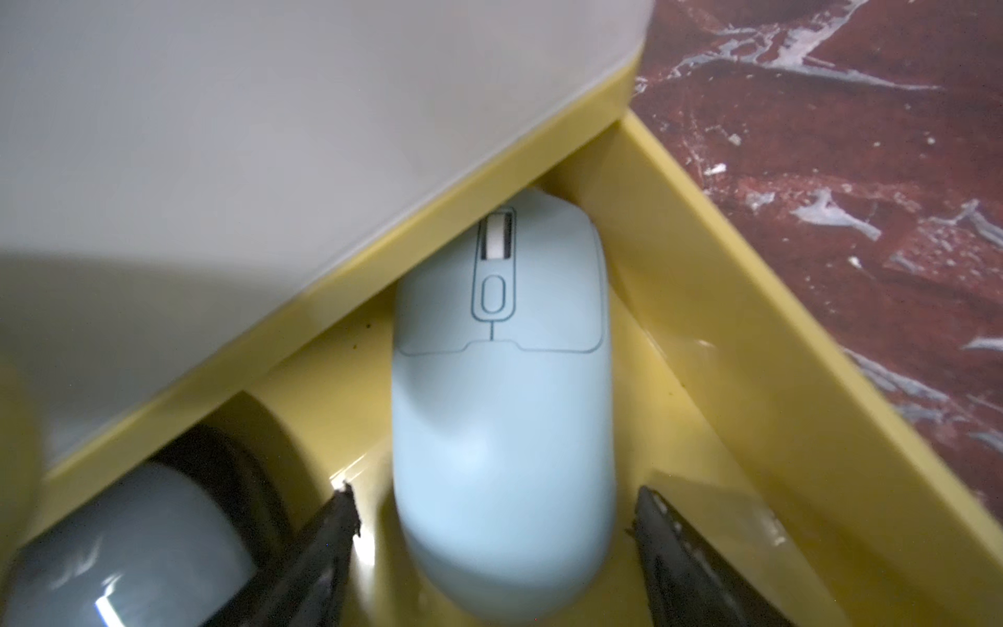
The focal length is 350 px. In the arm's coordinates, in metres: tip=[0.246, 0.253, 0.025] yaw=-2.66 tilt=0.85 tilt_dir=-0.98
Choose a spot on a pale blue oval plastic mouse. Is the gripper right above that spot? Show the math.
Pale blue oval plastic mouse: pixel (502, 413)
Where the gripper would land: (495, 510)
Offset right in the picture ~ 0.005 m
Offset up in the picture ~ 0.020 m
Picture right, in the arm's axes = (cos(yaw), sin(yaw)) = (cos(-2.66), sin(-2.66)) = (-0.886, -0.463)
Picture up, in the arm's axes = (-sin(yaw), cos(yaw)) = (0.463, -0.886)
Move = offset right * picture right + offset up * picture up = 0.005 * (-0.886, -0.463) + 0.020 * (0.463, -0.886) = (0.005, -0.020) m
Goal = tip + move = (0.246, 0.253) + (0.005, -0.020) = (0.251, 0.233) m
Distance to move = sqrt(0.005**2 + (-0.020)**2) = 0.021 m
Lined up (within 0.02 m)? 0.021 >= 0.02, so no
